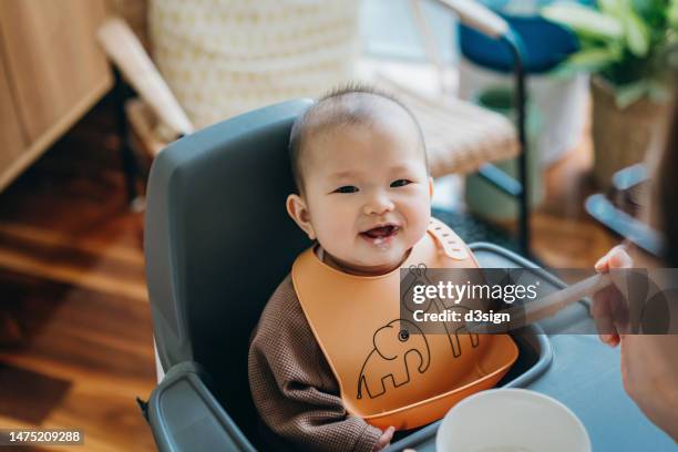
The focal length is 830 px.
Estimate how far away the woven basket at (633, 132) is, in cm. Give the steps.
Endpoints: (602, 80), (602, 187)
Actual size: about 30.7 cm
Apparent size = 187 - 80 = 107 px
Distance = focal length * actual size / apparent size = 830 * 30.7 / 107 = 238.1 cm
